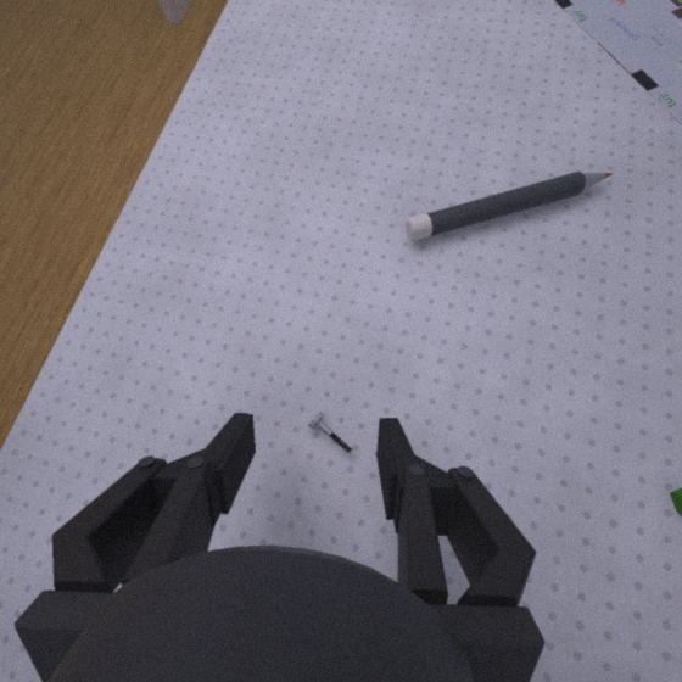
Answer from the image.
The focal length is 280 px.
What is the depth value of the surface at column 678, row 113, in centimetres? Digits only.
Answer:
18.4
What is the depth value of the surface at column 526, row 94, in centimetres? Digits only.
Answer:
19.8
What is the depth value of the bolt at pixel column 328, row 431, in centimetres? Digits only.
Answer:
14.7
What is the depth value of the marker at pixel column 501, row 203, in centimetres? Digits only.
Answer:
16.5
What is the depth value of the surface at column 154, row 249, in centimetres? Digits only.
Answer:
19.3
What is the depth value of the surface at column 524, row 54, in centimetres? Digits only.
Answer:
20.7
